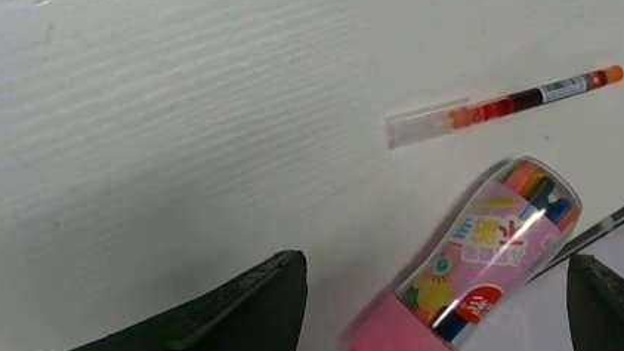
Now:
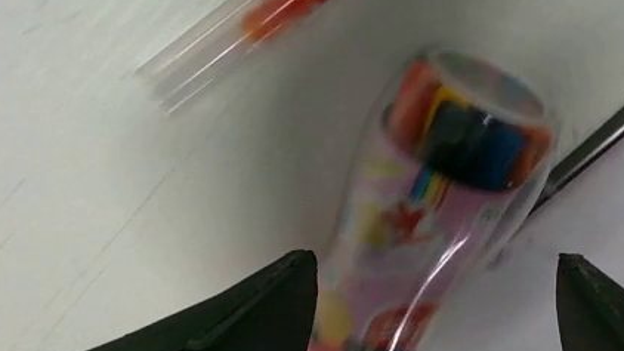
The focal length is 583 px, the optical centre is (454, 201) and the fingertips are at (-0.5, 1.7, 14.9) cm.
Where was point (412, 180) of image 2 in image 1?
[522, 209]
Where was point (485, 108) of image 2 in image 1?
[560, 188]
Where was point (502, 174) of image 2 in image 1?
[561, 221]
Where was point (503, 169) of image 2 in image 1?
[562, 219]
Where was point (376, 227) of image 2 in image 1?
[489, 233]
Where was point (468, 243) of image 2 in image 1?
[532, 256]
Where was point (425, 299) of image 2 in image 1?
[500, 287]
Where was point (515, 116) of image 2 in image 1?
[569, 196]
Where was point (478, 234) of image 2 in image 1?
[537, 253]
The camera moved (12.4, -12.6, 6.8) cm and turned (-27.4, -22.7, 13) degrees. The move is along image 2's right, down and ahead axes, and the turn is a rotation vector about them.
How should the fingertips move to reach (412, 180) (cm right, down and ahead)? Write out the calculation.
Same point in image 1: (522, 209)
Lens distortion: small
With the camera's turn undone = (522, 209) rotated by (27.4, 22.7, -13) degrees = (775, -169)
Shift in x = 775 − 412 = 363 px
Pixels from centre = 775 − 454 = 321 px
Depth = (focal length × move right − pixels from centre × move ahead) ÷ shift = (583 × 12.4 − 321 × 6.8) ÷ 363 = (7229.2 − 2182.8) ÷ 363 = 5046.4 ÷ 363 = 13.9 cm
Right of the camera = (x − centre x) × depth ÷ focal length = (412 − 454) × 13.9 ÷ 583 = -1.0 cm
Down from the camera = (y − centre y) × depth ÷ focal length = (180 − 201) × 13.9 ÷ 583 = -0.5 cm
Offset = (right, down, depth) − fingertips = (-1.0, -0.5, 13.9) − (-0.5, 1.7, 14.9) = (-0.5, -2.2, -1.0) cm
Between the fingers? no
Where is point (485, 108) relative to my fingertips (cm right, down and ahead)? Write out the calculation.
Same point in image 1: (560, 188)
Lens distortion: small
With the camera's turn undone = (560, 188) rotated by (27.4, 22.7, -13) degrees = (832, -222)
Shift in x = 832 − 485 = 347 px
Pixels from centre = 832 − 454 = 378 px
Depth = (focal length × move right − pixels from centre × move ahead) ÷ shift = (583 × 12.4 − 378 × 6.8) ÷ 347 = (7229.2 − 2570.4) ÷ 347 = 4658.8 ÷ 347 = 13.4 cm
Right of the camera = (x − centre x) × depth ÷ focal length = (485 − 454) × 13.4 ÷ 583 = 0.7 cm
Down from the camera = (y − centre y) × depth ÷ focal length = (108 − 201) × 13.4 ÷ 583 = -2.1 cm
Offset = (right, down, depth) − fingertips = (0.7, -2.1, 13.4) − (-0.5, 1.7, 14.9) = (1.2, -3.8, -1.5) cm
Between the fingers? no
